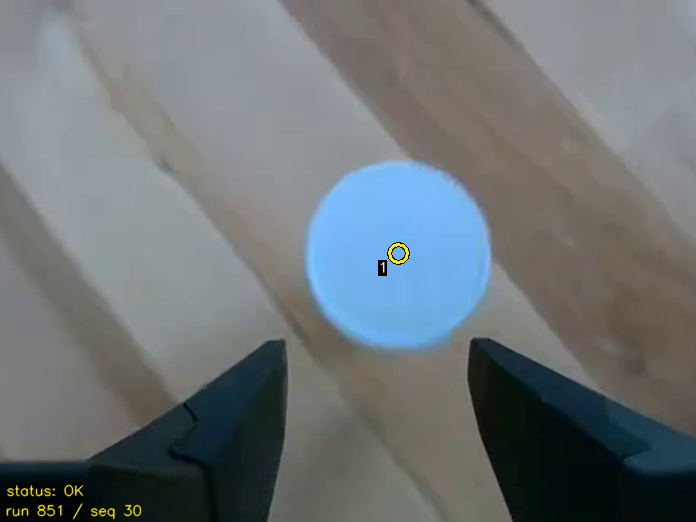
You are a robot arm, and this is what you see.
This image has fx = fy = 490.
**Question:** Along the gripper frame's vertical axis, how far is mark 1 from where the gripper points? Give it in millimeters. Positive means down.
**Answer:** -33

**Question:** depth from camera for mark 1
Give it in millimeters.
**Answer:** 72

